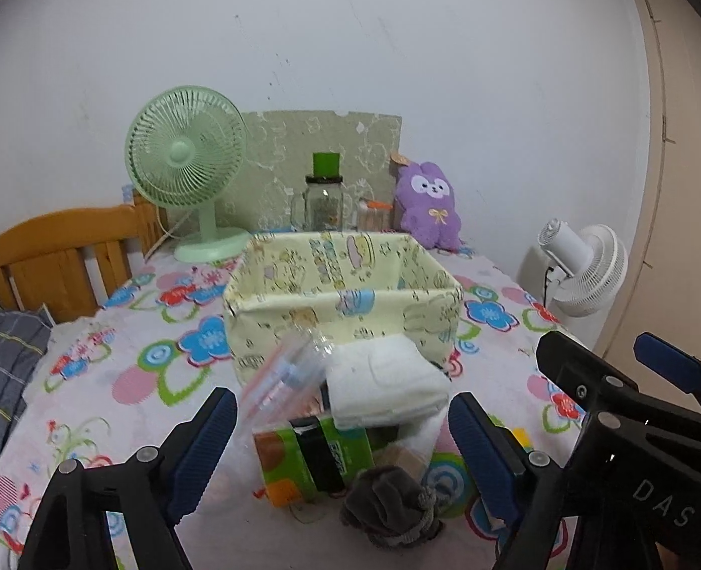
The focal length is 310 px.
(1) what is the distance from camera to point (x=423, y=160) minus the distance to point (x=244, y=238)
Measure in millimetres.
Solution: 97 mm.
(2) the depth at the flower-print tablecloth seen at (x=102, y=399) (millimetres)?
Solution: 219 mm.
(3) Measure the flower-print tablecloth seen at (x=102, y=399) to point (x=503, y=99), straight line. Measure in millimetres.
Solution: 985 mm.
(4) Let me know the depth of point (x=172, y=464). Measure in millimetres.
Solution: 63 mm.
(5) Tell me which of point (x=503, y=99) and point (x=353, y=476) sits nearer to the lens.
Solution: Point (x=353, y=476).
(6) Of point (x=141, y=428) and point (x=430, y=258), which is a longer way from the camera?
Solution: Point (x=430, y=258).
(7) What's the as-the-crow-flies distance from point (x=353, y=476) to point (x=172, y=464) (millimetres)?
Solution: 140 mm.
